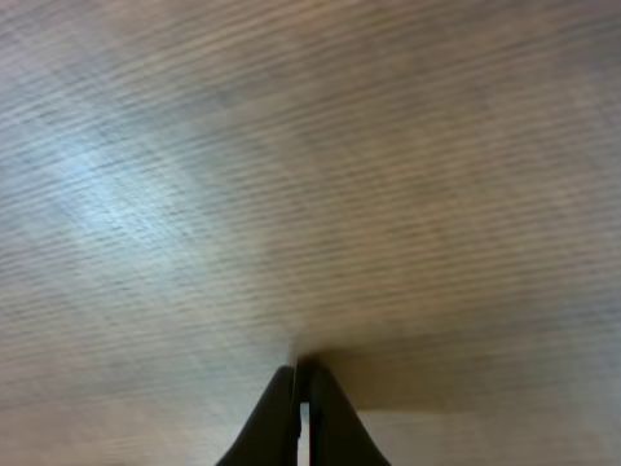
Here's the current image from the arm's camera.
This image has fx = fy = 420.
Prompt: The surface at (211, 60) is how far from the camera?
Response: around 8.9 centimetres

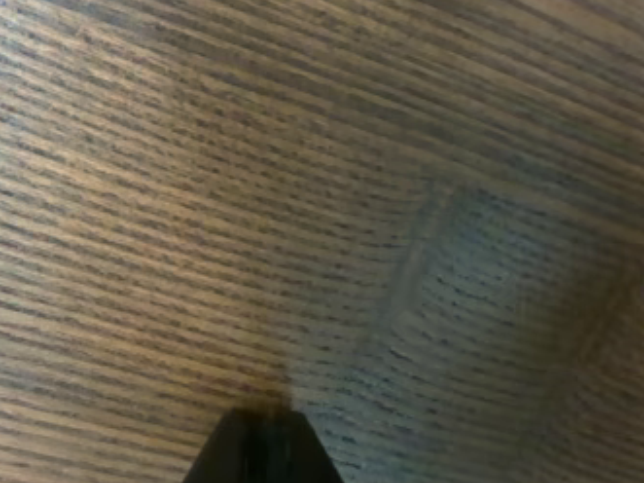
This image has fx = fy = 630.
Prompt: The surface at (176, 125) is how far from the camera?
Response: around 8.1 centimetres

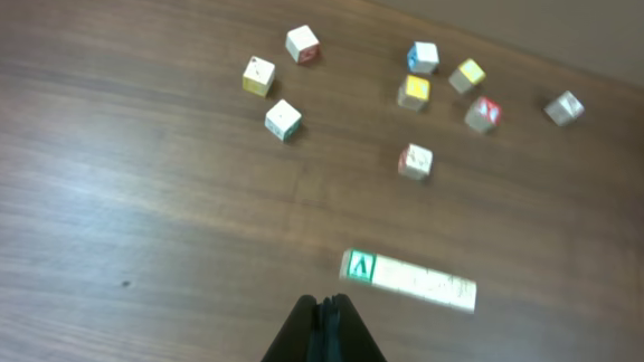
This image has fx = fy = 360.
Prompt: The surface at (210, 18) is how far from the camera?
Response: around 49.0 centimetres

